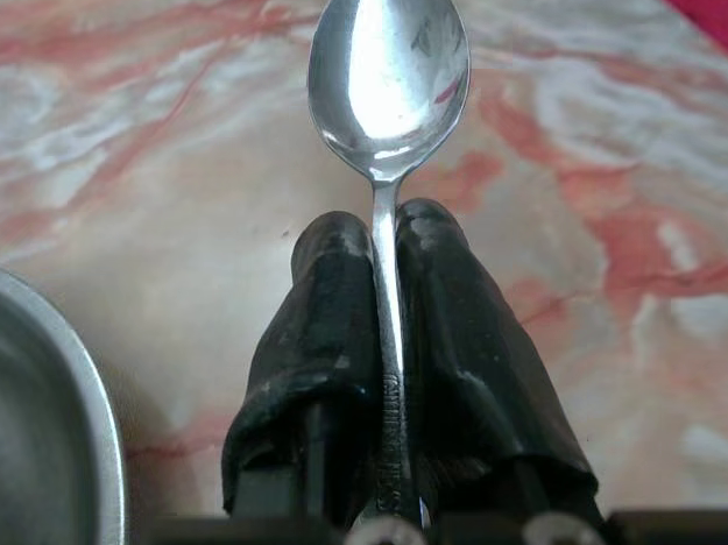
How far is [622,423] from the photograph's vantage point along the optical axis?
14.9 cm

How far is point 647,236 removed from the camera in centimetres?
19.3

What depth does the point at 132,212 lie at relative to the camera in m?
0.196

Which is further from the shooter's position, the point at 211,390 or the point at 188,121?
the point at 188,121

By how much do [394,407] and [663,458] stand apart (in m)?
0.117

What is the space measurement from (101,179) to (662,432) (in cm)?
23.4

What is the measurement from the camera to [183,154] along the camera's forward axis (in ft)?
0.711

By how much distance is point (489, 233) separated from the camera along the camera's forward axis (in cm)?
19.2

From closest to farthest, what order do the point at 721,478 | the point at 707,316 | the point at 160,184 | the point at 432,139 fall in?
1. the point at 432,139
2. the point at 721,478
3. the point at 707,316
4. the point at 160,184

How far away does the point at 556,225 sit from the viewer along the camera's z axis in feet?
0.643

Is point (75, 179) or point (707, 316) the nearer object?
point (707, 316)

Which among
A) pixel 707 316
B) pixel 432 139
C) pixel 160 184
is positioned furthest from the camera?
pixel 160 184

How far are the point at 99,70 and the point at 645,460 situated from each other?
0.305m

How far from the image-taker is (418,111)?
114mm

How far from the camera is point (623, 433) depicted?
0.483ft

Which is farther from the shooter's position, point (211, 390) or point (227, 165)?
point (227, 165)

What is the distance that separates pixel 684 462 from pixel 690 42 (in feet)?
0.867

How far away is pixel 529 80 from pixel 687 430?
0.190 m

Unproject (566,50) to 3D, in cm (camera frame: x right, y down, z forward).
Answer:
(12.0, -13.1, 27.8)

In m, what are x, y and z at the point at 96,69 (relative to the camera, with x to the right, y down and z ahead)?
(-0.147, -0.111, 0.257)

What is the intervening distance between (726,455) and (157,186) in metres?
0.227

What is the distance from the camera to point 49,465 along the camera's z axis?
130mm

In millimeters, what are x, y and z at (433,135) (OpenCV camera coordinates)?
(17, -33, 113)
